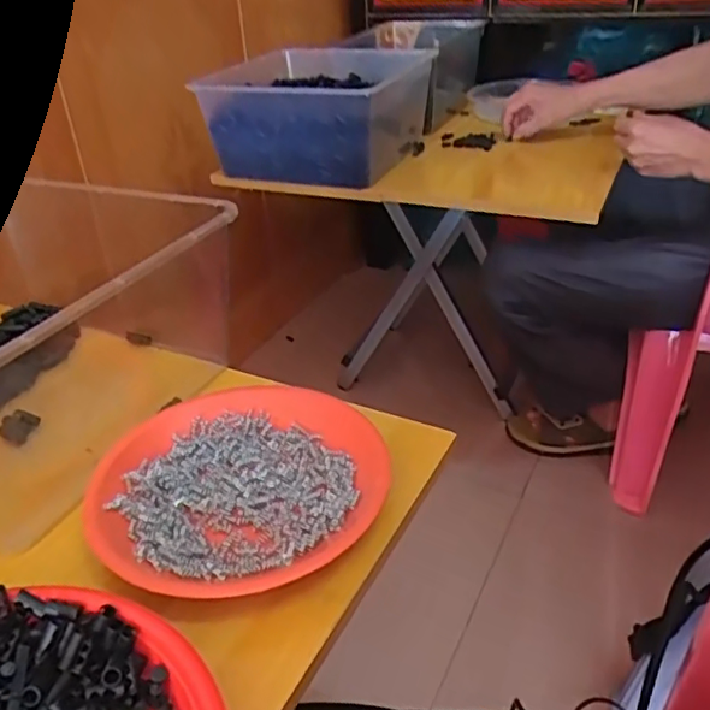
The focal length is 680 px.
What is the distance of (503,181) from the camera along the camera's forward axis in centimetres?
114.7

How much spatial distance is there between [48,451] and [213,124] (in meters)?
0.64

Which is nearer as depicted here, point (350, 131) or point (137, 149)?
point (350, 131)

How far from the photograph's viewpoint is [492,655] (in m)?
0.94

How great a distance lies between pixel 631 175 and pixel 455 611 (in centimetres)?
68.1

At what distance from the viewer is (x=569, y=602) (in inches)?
39.63

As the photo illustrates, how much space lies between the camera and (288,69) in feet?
3.80

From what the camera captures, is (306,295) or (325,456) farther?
(306,295)

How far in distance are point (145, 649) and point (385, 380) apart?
1.13m

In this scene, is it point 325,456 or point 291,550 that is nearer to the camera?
point 291,550

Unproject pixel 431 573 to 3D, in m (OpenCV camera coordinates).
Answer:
(0.116, 0.331, 1.029)

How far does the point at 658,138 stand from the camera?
88.5 centimetres

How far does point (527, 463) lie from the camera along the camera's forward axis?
120.9cm

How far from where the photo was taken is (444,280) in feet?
4.07

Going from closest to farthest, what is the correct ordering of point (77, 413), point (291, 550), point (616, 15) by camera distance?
point (291, 550) < point (77, 413) < point (616, 15)

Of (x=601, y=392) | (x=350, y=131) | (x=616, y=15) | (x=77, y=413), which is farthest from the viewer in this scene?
(x=616, y=15)

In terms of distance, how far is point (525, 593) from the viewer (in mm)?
1021

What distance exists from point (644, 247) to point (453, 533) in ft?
1.71

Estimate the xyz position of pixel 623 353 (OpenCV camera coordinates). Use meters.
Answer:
(0.412, -0.003, 1.040)

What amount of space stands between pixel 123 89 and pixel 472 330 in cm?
70.5

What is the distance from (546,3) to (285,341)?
2.988ft

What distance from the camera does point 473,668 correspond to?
0.93 metres

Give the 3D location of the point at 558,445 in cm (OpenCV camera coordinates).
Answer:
(36.7, 16.4, 122.4)
